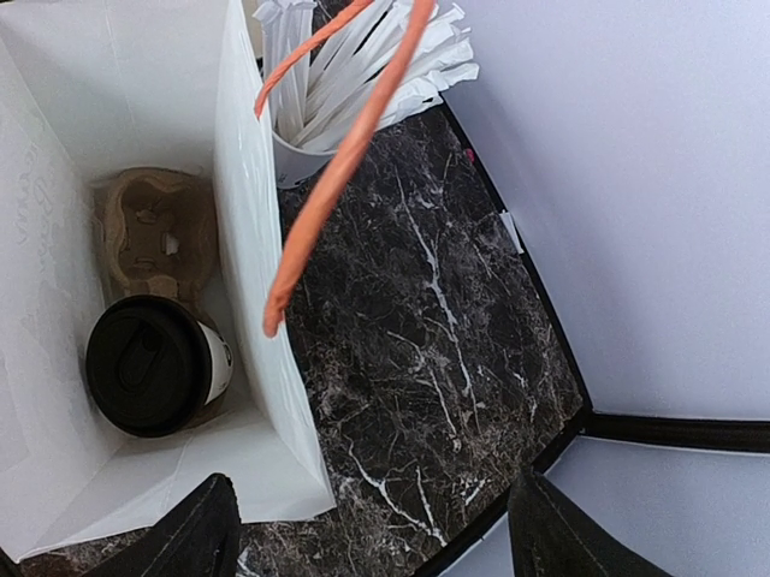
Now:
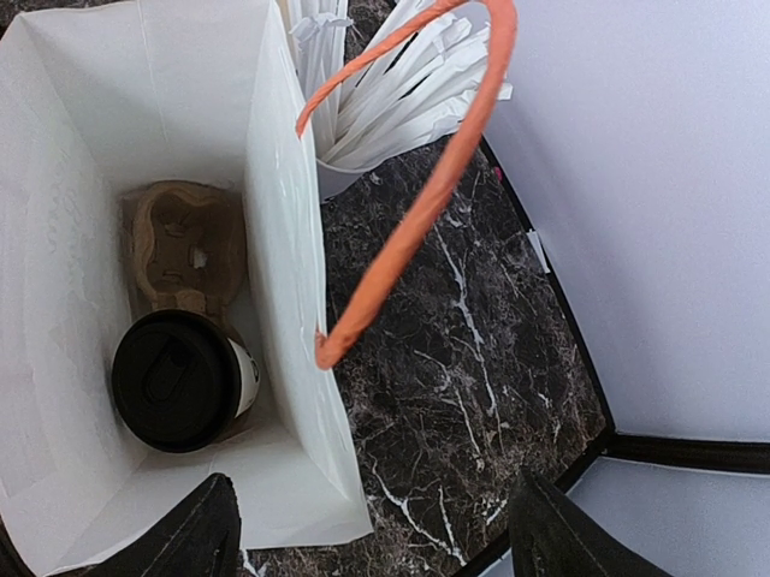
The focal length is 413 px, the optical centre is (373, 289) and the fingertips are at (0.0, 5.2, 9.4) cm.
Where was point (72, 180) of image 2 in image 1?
[42, 170]
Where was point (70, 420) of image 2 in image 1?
[44, 406]
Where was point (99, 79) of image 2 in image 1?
[66, 69]
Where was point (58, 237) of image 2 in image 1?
[28, 226]
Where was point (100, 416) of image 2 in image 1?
[74, 403]
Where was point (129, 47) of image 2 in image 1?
[94, 36]
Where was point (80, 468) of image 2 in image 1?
[55, 454]
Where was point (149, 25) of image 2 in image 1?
[113, 13]
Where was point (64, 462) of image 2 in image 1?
[38, 448]
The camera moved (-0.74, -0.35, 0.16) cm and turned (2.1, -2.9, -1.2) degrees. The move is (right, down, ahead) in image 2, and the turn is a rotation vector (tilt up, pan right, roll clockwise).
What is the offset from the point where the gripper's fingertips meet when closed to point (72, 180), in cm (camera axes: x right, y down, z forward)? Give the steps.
In image 1: (42, 170)
Lens distortion: too large to triangulate
Depth by eye ~ 18.8 cm
Right of the camera ~ -17.3 cm
Down from the camera ~ -6.2 cm
From the fingertips = (right, down, depth) - fingertips = (-17.3, -6.2, 18.8) - (0.0, 5.2, 9.4) = (-17.3, -11.4, 9.4) cm
If I closed now, would that point be between the fingertips? no
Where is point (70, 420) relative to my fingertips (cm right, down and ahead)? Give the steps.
In image 1: (44, 406)
Lens distortion: too large to triangulate
Depth by eye ~ 15.1 cm
Right of the camera ~ -14.3 cm
Down from the camera ~ 6.2 cm
From the fingertips = (right, down, depth) - fingertips = (-14.3, 6.2, 15.1) - (0.0, 5.2, 9.4) = (-14.3, 1.0, 5.7) cm
If I closed now, would that point be between the fingertips? no
